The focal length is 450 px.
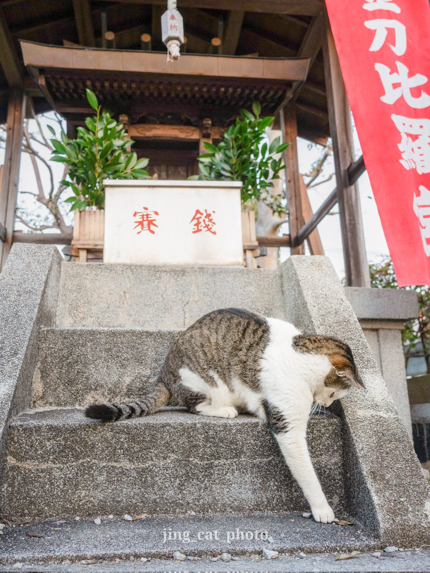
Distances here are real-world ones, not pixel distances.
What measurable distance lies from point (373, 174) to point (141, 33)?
19.9 ft

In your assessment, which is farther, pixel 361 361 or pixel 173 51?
pixel 173 51

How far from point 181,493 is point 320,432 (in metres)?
0.68

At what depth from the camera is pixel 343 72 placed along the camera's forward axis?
342 centimetres

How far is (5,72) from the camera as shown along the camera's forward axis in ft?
22.3

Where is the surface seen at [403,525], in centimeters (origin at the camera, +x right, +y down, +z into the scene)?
(72, 91, 172)

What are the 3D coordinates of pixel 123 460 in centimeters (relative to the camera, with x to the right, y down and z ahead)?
(-39, 75, 195)

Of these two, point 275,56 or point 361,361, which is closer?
point 361,361

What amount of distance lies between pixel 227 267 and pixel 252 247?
3.75 ft

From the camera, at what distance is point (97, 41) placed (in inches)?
289

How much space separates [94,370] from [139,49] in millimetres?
6993

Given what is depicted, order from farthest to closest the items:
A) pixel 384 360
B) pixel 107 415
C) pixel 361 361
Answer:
pixel 384 360 > pixel 361 361 > pixel 107 415

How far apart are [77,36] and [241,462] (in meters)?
7.51

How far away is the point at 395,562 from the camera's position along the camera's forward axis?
1521 millimetres

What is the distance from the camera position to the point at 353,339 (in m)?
2.46

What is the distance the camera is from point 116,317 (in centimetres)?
325

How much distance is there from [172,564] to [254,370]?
959 millimetres

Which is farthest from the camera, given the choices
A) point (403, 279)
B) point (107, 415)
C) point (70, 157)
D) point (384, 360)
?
point (70, 157)

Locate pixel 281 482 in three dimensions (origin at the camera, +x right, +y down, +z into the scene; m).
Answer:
(0.29, 0.86, 1.99)

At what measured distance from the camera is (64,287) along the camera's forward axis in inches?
128

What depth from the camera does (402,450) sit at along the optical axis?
77.3 inches

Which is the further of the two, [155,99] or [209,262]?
[155,99]

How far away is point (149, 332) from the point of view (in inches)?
106
